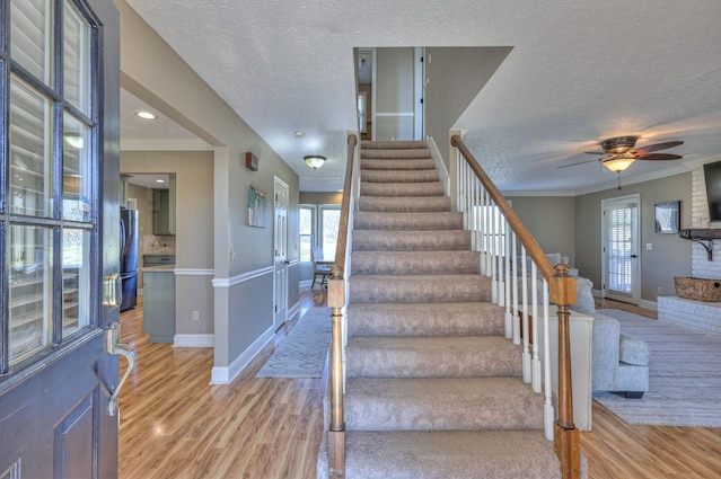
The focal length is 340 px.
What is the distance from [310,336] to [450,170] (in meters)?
2.65

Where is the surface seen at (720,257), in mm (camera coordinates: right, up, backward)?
(5013, -252, -4793)

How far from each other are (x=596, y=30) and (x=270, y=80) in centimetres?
203

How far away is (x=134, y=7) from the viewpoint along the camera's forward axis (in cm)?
169

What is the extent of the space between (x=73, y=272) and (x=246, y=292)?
286 cm

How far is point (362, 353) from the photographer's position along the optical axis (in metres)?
2.05

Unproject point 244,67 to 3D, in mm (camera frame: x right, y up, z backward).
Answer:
(-774, 1150, -2290)

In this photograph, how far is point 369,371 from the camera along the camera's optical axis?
2.05 metres

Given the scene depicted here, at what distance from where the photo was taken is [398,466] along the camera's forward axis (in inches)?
60.8

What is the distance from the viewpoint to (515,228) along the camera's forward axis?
6.74ft

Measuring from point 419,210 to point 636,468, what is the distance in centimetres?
257

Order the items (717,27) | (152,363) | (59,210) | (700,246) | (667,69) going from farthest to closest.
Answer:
(700,246) → (152,363) → (667,69) → (717,27) → (59,210)

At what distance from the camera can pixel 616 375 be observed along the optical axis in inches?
103

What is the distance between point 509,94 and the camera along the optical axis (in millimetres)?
2721

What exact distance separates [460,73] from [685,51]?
1.61 meters

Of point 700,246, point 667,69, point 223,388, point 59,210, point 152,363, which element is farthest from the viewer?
point 700,246

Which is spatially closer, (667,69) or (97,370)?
(97,370)

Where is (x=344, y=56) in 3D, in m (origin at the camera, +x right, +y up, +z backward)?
(-0.10, 1.15, -2.16)

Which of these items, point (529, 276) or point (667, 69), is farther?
point (529, 276)

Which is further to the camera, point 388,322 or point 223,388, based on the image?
point 223,388

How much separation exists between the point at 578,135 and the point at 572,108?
979 mm

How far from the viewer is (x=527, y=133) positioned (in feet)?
12.3

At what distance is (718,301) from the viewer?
4.64 m
